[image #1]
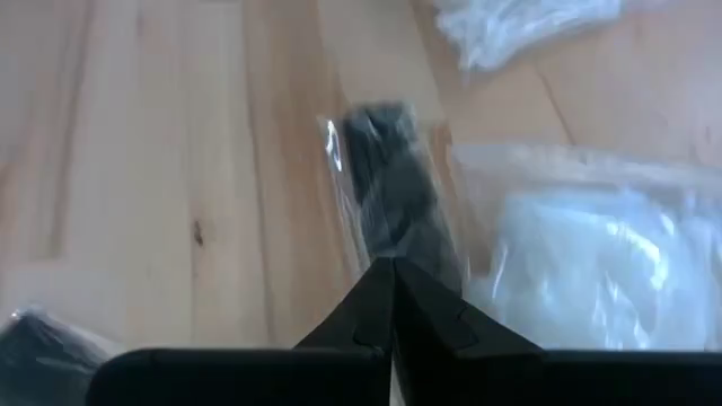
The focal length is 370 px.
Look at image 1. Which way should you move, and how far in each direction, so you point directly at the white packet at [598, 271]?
66mm right and 5mm down
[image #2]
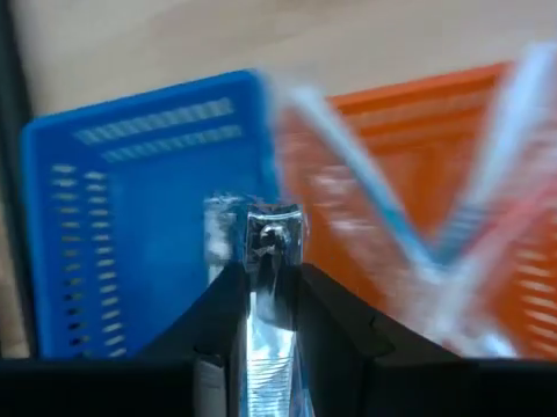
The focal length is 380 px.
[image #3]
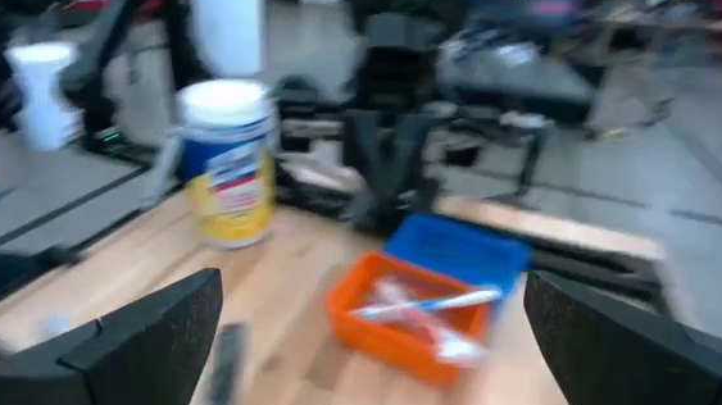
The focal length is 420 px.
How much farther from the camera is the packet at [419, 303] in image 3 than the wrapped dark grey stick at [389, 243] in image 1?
313mm
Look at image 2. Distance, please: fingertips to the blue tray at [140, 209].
127mm
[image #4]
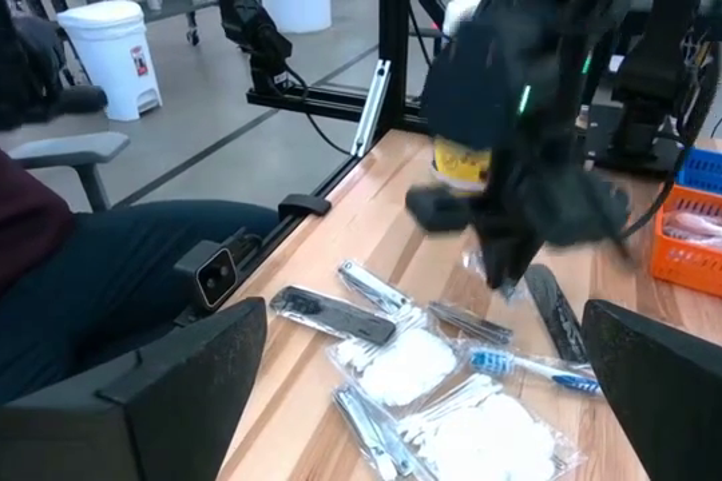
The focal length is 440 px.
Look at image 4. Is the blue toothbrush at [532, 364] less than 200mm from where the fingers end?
No
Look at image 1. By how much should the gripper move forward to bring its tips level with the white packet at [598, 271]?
7mm
